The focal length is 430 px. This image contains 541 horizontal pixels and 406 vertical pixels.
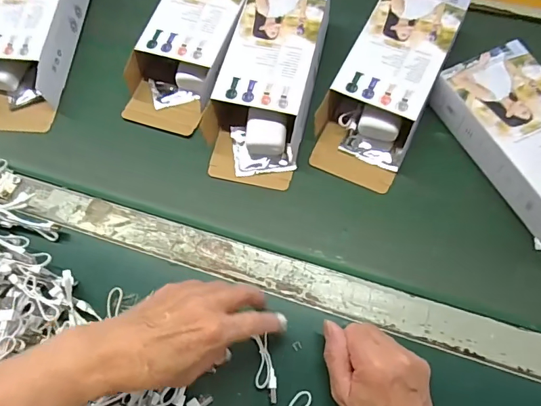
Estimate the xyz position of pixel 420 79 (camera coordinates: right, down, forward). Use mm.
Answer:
(161, -132, 472)

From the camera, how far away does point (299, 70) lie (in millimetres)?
480

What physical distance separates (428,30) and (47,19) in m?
0.452

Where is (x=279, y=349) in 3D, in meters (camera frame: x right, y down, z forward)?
(0.008, 0.144, 0.412)

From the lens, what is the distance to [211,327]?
31.2 cm

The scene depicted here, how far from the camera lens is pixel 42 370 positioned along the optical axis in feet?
0.856

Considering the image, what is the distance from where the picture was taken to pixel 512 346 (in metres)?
0.395

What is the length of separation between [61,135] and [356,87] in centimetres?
35.6

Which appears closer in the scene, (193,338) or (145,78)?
(193,338)

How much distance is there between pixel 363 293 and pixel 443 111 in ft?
0.759

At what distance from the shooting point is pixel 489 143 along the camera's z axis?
449mm

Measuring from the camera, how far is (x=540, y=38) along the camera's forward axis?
57.7 centimetres

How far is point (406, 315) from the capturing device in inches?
16.07

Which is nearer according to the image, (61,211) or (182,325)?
(182,325)

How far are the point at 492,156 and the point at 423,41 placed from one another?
0.497 ft

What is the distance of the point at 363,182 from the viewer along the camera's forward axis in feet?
1.590

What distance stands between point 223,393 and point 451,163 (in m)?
0.351

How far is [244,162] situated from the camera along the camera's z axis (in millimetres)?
485

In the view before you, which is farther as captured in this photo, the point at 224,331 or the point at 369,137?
the point at 369,137

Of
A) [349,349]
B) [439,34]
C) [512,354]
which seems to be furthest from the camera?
[439,34]

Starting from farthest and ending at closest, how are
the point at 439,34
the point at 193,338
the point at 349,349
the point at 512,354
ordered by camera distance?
1. the point at 439,34
2. the point at 512,354
3. the point at 349,349
4. the point at 193,338

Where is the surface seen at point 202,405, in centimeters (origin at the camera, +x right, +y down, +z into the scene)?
(-6.0, 17.9, 36.6)

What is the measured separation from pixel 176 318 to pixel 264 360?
11.3 cm
